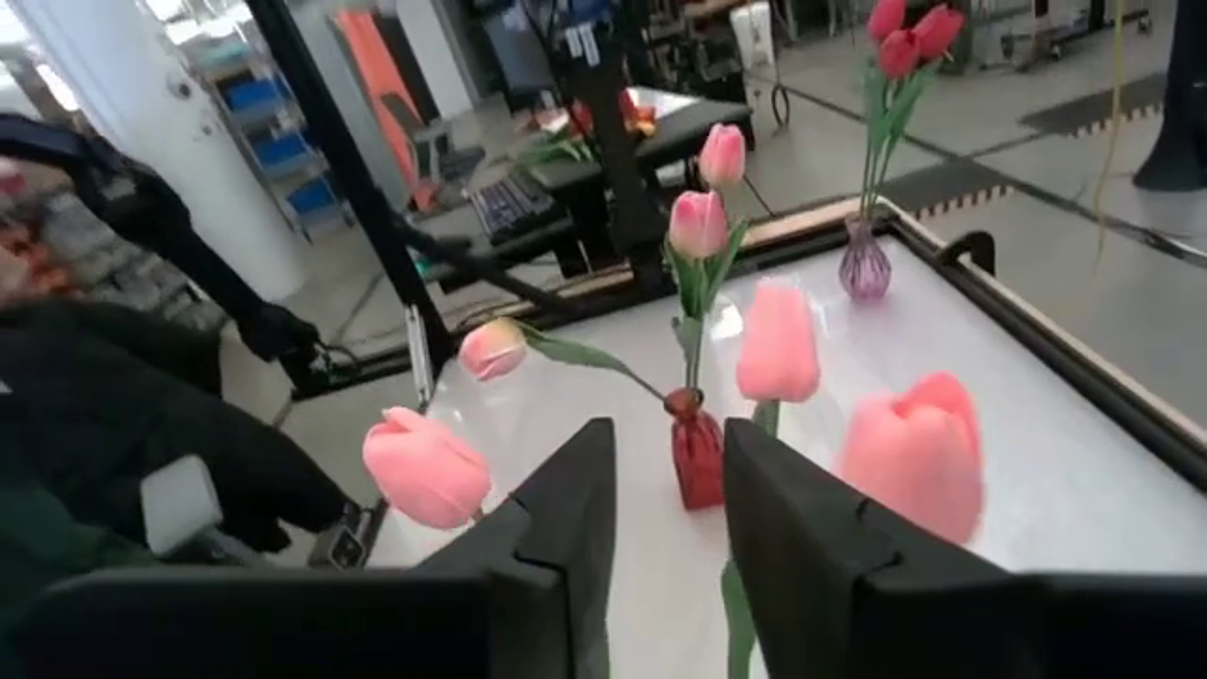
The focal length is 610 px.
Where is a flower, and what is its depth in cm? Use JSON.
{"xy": [698, 234], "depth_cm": 36.7}
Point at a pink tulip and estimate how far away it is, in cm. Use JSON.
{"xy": [429, 472], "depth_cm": 20.5}
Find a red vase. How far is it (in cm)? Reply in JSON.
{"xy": [693, 430], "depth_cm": 55.0}
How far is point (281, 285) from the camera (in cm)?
435.3
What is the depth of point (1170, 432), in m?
0.481
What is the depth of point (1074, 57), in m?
4.095
